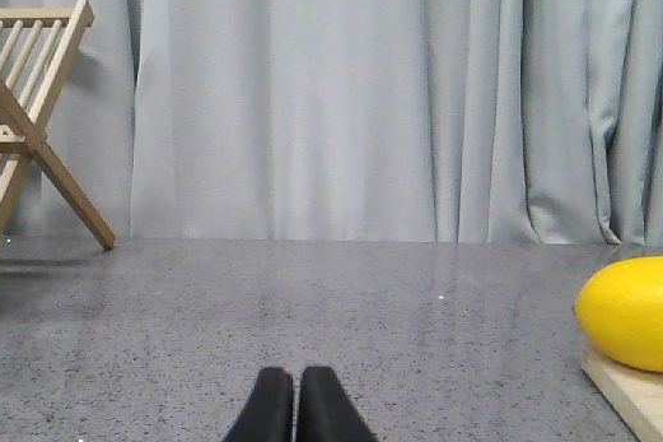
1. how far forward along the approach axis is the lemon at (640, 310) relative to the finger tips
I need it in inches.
8.3 in.
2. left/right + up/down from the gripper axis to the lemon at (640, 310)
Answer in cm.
Right: 19.1 cm and down: 8.9 cm.
